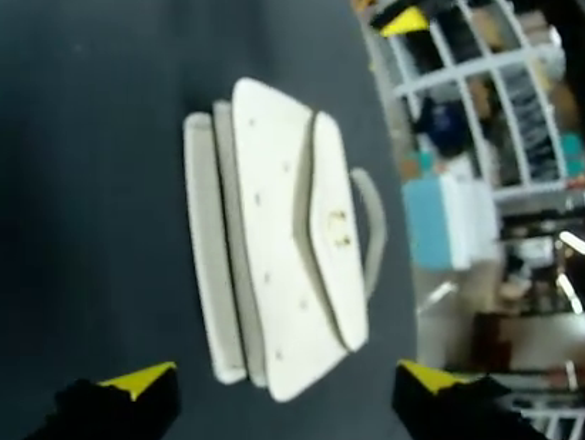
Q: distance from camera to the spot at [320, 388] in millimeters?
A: Roughly 269 mm from the viewpoint.
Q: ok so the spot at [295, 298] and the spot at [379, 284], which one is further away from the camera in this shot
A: The spot at [379, 284] is more distant.
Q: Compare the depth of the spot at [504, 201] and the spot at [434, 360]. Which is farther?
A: Looks like the spot at [434, 360].
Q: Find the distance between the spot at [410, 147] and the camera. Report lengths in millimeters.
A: About 2702 mm from the camera.
